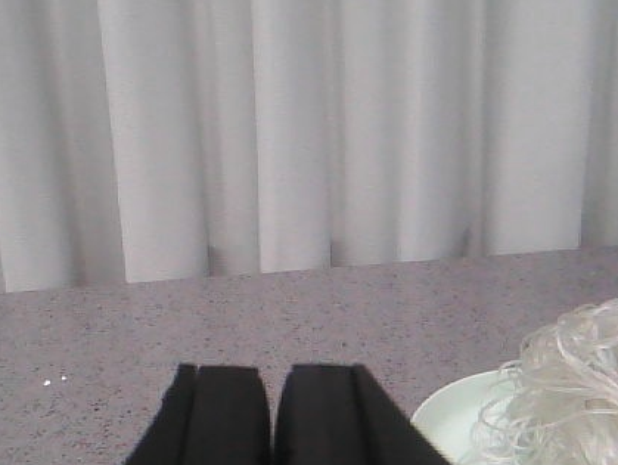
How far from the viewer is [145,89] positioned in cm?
64.4

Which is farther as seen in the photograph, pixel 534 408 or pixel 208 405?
pixel 534 408

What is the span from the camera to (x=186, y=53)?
66.3cm

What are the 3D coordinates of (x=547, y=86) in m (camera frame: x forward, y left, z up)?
(0.688, -0.221, 0.135)

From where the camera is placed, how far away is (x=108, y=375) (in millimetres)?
524

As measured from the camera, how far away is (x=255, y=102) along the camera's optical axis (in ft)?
2.18

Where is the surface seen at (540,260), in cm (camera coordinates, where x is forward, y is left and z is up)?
(70.8, -22.2, -2.7)

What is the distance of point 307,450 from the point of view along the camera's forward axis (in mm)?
93

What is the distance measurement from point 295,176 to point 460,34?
0.660 feet

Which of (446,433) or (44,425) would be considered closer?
(446,433)

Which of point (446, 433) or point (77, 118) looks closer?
point (446, 433)

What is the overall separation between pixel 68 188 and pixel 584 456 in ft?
1.75

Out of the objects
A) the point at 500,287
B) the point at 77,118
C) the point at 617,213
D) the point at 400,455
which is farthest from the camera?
the point at 617,213

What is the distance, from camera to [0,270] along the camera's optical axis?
721 millimetres

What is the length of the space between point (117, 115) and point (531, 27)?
0.38 meters

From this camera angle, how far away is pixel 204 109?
692 mm

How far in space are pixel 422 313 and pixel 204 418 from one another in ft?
1.71

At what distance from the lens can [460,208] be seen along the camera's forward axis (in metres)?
0.75

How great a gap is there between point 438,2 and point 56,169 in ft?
1.26

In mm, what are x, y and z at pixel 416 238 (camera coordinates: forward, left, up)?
(721, -106, -6)

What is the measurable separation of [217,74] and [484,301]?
1.050 ft

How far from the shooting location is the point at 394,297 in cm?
63.8

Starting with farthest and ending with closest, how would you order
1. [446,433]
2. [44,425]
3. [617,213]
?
[617,213] → [44,425] → [446,433]
